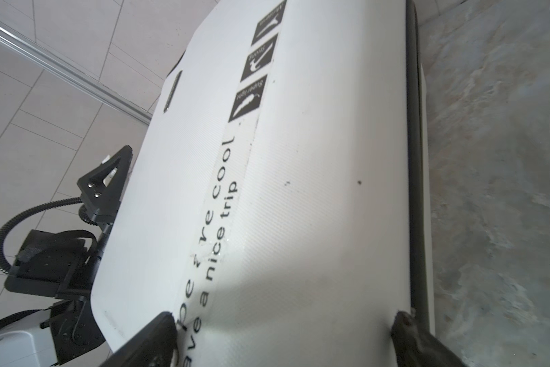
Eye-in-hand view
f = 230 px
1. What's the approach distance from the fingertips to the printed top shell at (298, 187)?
0.019 meters
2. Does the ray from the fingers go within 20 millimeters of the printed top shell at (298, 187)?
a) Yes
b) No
b) No
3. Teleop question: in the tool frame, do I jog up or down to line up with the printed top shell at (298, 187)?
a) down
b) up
b) up
